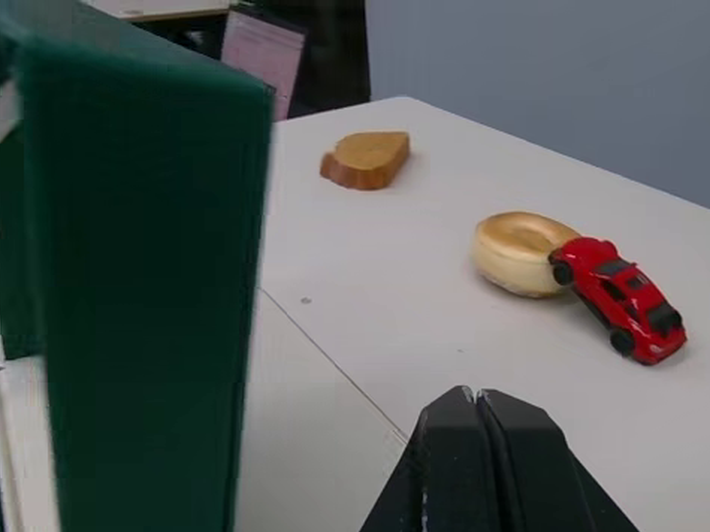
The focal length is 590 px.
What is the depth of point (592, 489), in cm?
6.9
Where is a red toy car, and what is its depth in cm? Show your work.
Position in the image: (618, 292)
Opposite edges: (569, 242), (667, 354)
Apparent size = √((667 - 569)² + (354 - 242)²) = 149 px
Physical size ≈ 9.0 cm
Distance = focal length × physical size / apparent size = 590 × 9.0 / 149 = 35.6 cm
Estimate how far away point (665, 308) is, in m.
0.34
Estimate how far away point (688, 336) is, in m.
0.37
